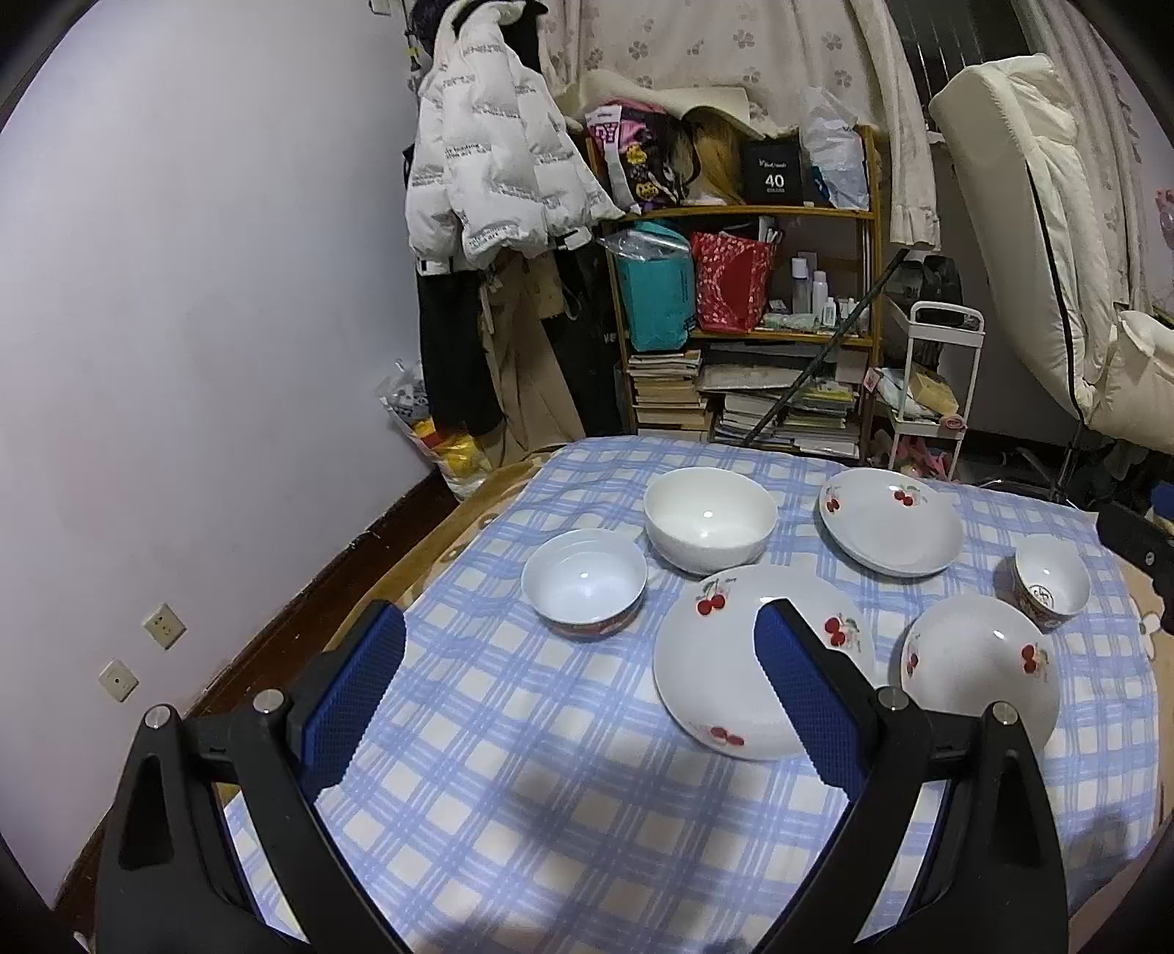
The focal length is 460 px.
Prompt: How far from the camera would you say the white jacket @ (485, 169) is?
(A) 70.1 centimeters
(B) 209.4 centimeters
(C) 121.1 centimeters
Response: A

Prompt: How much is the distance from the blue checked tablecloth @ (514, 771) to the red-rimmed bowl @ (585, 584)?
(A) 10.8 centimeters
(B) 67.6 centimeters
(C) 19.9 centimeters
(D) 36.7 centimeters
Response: C

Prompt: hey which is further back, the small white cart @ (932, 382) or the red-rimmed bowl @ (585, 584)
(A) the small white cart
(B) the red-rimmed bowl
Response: A

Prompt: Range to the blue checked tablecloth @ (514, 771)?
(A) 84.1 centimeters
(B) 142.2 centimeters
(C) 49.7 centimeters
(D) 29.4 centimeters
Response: D

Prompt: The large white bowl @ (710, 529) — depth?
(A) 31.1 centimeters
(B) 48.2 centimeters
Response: B

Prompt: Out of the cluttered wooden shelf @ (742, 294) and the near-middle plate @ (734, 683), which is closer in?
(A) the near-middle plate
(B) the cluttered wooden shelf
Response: A

